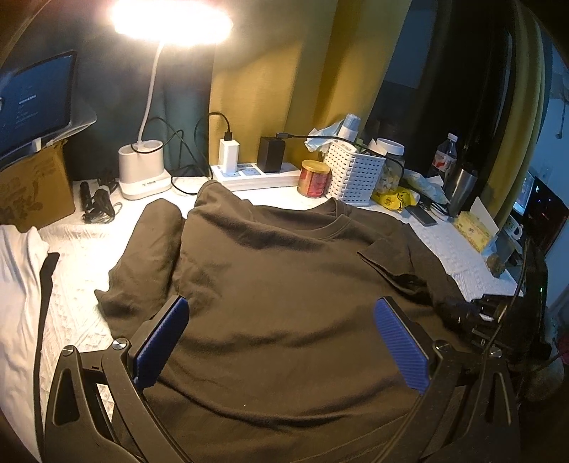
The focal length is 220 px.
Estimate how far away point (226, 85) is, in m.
0.309
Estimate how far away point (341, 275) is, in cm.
27.4
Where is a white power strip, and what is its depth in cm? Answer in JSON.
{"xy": [256, 176], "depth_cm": 40.1}
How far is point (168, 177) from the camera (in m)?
0.365
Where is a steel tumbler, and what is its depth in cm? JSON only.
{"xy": [459, 189], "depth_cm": 46.4}
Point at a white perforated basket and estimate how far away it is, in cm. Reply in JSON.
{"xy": [356, 174], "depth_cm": 38.6}
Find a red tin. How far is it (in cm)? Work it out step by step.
Location: (314, 177)
Endpoints: (299, 176), (328, 182)
Size in pixels = sqrt((328 - 299)^2 + (182 - 176)^2) = 30 px
Actual size: about 5.9 cm
Depth = focal length * actual size / size in pixels = 220 * 5.9 / 30 = 43.3 cm
